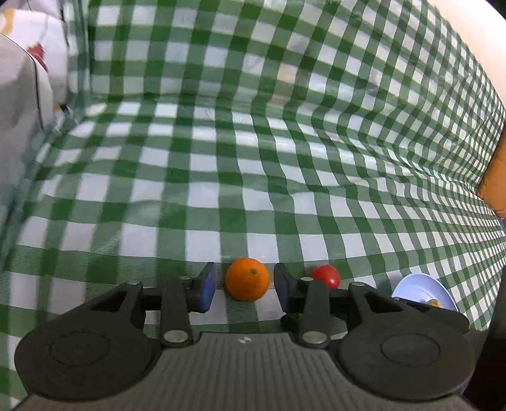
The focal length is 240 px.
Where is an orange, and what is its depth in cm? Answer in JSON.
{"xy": [246, 279], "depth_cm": 18.9}
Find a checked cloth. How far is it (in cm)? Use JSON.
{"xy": [301, 134], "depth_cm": 38.8}
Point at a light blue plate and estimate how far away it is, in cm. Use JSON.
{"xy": [419, 287], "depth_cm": 24.8}
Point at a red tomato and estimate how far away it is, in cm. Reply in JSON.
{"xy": [325, 273], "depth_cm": 22.1}
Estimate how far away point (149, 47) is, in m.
0.268
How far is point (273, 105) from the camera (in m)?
0.387
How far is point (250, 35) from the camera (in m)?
0.291
